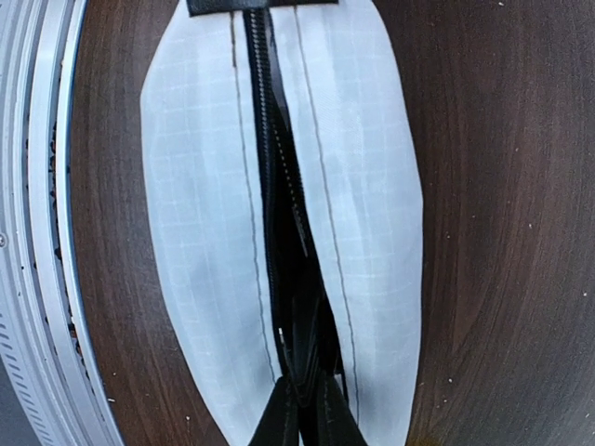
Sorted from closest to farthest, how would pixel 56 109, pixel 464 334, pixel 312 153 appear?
pixel 312 153, pixel 56 109, pixel 464 334

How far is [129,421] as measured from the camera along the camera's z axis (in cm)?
20.2

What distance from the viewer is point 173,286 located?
75 mm

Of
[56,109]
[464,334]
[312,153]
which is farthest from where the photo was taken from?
[464,334]

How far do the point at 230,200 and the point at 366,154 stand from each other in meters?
0.032

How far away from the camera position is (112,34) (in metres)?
0.152

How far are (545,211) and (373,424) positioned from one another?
7.70 inches

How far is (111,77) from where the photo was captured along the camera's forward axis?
0.516ft

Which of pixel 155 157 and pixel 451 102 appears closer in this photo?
pixel 155 157

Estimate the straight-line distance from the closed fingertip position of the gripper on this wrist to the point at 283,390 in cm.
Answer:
1.7

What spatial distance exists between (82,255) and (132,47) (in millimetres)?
139

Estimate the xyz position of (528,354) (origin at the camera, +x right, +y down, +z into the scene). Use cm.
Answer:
(19.3, 11.4, 20.5)

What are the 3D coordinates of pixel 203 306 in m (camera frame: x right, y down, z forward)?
(-0.025, 0.022, 0.075)

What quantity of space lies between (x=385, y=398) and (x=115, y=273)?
0.578ft

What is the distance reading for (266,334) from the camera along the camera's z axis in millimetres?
80

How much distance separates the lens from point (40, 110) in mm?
156

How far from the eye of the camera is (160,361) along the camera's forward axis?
191 millimetres

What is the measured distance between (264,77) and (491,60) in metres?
0.184

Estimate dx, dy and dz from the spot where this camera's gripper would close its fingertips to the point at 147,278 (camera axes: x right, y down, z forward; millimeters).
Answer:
(-99, -18, 88)

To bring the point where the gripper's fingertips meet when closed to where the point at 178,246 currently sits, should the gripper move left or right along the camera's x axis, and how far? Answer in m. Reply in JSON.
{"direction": "left", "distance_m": 0.032}

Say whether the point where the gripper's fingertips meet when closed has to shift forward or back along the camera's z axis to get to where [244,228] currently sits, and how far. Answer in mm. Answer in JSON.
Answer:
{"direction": "back", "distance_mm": 20}

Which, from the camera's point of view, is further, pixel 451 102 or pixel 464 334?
pixel 464 334

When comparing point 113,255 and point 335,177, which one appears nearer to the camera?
point 335,177

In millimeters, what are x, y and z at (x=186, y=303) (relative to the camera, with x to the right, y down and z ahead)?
(-30, 21, 76)

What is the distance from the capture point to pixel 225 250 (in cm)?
7.3

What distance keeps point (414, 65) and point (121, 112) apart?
0.582 ft

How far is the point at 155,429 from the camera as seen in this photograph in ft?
0.669
